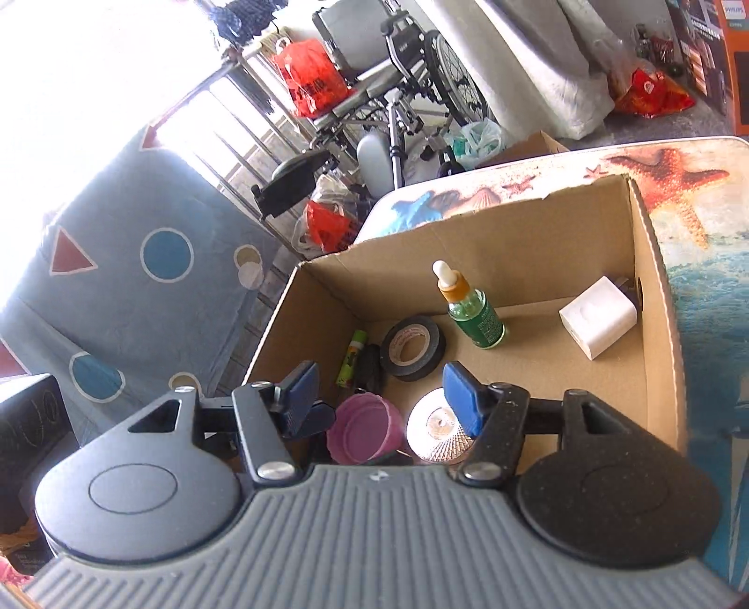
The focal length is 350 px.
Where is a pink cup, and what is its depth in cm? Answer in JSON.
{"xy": [365, 427], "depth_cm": 31.4}
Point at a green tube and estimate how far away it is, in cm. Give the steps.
Pixel: (352, 359)
Edges: (344, 388), (360, 329)
Size in the image = √((360 − 344)² + (388 − 329)²) = 61 px
Real size ≈ 6.8 cm
Distance = focal length × real size / size in the image = 350 × 6.8 / 61 = 39.0 cm
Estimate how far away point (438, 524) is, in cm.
4.4
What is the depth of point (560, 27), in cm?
76.7
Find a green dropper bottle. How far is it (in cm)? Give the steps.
Pixel: (473, 312)
Edges: (448, 313), (484, 292)
Size in the image = √((484 − 448)² + (313 − 292)²) = 42 px
Real size ≈ 3.3 cm
Distance = focal length × real size / size in the image = 350 × 3.3 / 42 = 27.5 cm
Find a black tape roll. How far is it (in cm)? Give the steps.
Pixel: (413, 345)
Edges: (384, 369), (440, 329)
Size in the image = √((440 − 384)² + (369 − 329)²) = 69 px
Real size ≈ 6.7 cm
Distance = focal length × real size / size in the image = 350 × 6.7 / 69 = 34.0 cm
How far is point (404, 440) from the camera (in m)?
0.286
